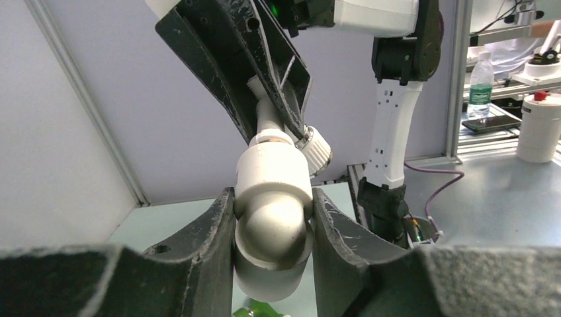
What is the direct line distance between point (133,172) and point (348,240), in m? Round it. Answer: The distance is about 1.03 m.
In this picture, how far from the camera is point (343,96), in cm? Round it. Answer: I'd estimate 80 cm.
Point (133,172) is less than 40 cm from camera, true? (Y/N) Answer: N
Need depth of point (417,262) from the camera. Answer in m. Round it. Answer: The camera is 0.04 m from point (417,262).
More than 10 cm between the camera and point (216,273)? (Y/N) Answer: N
